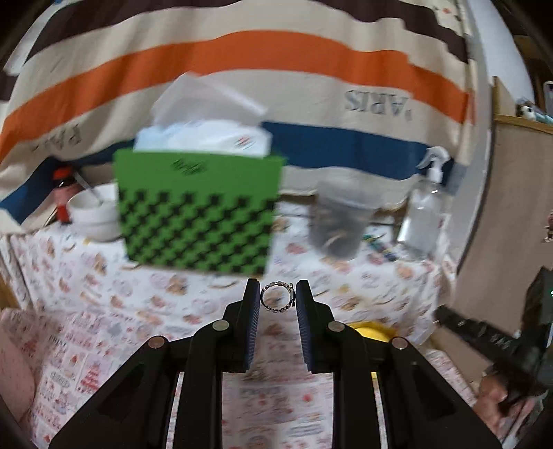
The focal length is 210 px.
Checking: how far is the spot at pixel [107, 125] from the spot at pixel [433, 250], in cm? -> 59.8
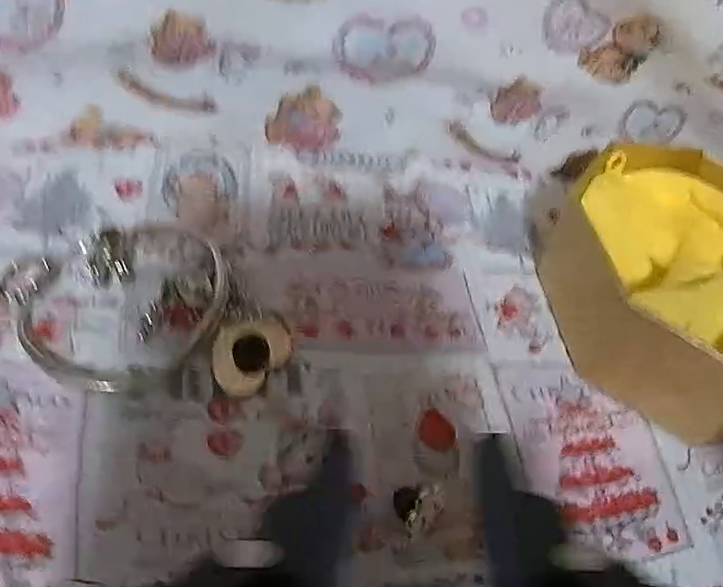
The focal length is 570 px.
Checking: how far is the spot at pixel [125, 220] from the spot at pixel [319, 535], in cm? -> 13.9
